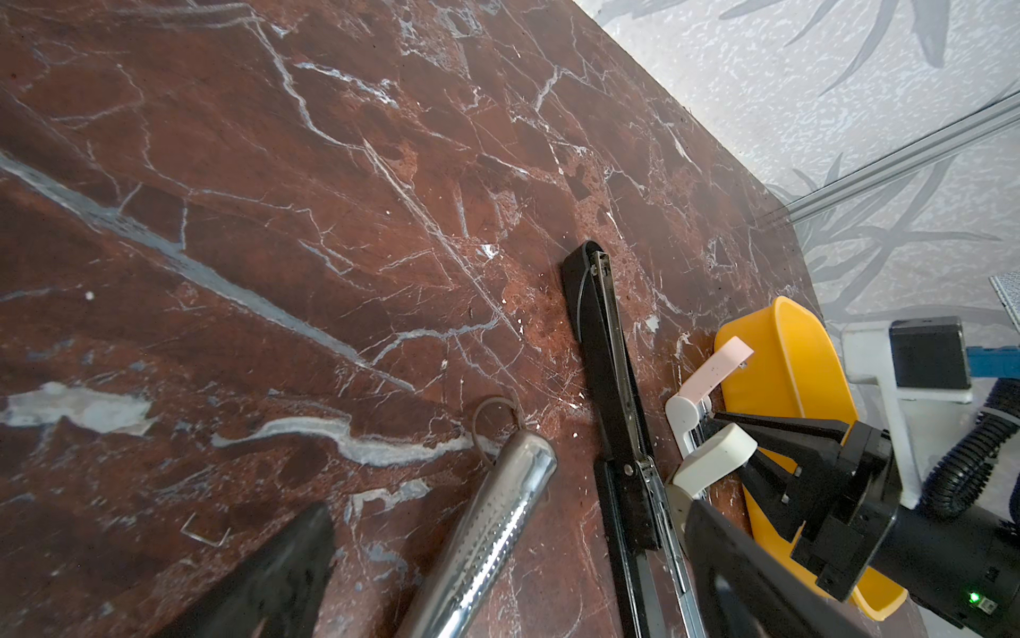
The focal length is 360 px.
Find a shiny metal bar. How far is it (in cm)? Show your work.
Position in the image: (465, 572)
Edges: (456, 529), (506, 558)
Size in pixels = √((506 - 456)² + (558 - 529)²) = 58 px
True size ≈ 2.3 cm
Depth = focal length · true size / size in pixels = 360 · 2.3 / 58 = 14.3 cm
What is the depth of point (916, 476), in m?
0.192
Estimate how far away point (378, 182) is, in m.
0.200
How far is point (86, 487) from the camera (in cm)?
11.0
